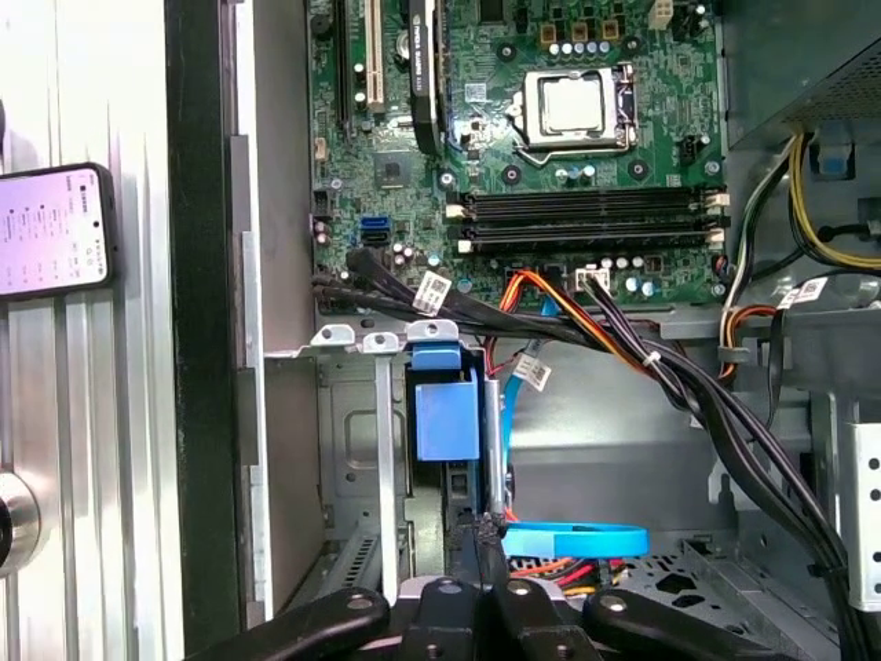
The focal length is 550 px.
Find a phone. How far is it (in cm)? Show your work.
Location: (55, 227)
Edges: (58, 167), (58, 291)
Size in the image = 291 - 167 = 124 px
Physical size ≈ 7.8 cm
Depth = focal length × physical size / size in the image = 550 × 7.8 / 124 = 34.6 cm
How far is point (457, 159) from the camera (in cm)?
32.5
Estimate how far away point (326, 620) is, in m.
0.10
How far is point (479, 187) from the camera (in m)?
0.32
